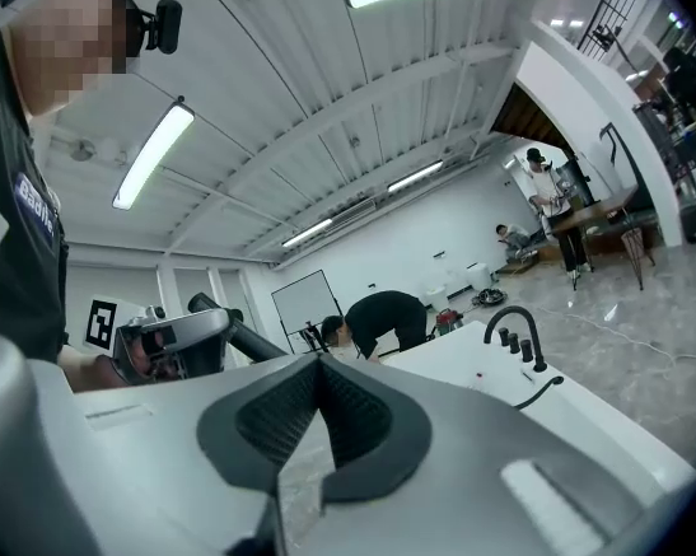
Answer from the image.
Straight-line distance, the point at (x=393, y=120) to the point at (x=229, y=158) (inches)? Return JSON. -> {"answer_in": 86.9}
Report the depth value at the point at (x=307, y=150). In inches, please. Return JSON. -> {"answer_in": 82.1}
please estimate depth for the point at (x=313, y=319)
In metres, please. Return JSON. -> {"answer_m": 3.627}
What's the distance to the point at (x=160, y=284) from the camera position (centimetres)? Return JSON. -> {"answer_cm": 219.2}
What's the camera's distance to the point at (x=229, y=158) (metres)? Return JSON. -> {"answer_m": 1.616}
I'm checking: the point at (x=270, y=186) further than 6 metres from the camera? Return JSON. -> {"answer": false}
